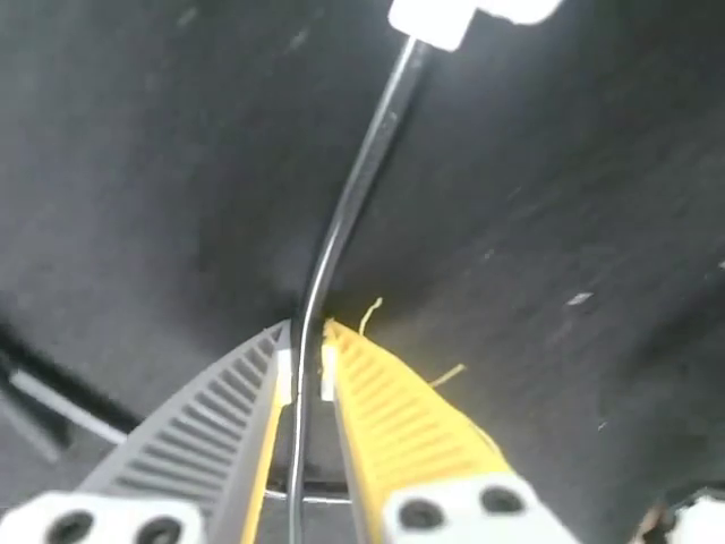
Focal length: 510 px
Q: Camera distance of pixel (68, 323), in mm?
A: 119 millimetres.
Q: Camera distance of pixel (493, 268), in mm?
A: 120 millimetres.
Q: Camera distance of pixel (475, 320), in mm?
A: 127 millimetres.
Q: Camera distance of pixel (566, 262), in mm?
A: 121 millimetres.
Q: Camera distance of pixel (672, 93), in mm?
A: 102 millimetres.
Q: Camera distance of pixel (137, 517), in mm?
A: 70 millimetres.
